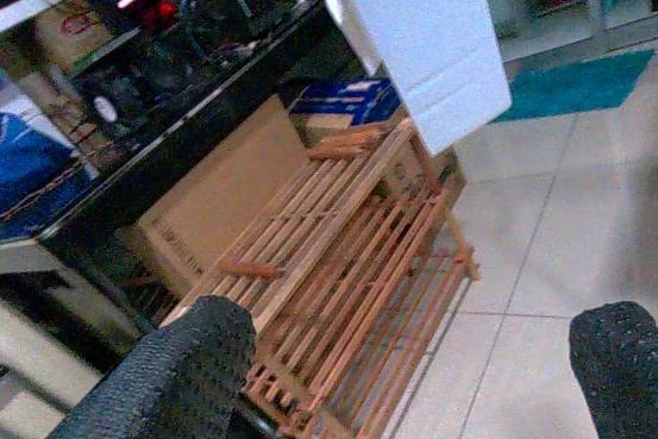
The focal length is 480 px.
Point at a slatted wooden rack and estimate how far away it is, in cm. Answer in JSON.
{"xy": [342, 281], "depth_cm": 103.1}
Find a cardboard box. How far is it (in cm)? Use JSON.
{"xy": [183, 233], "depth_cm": 94.5}
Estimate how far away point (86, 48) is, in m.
1.280
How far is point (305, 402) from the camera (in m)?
0.815
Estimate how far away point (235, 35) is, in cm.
106.0
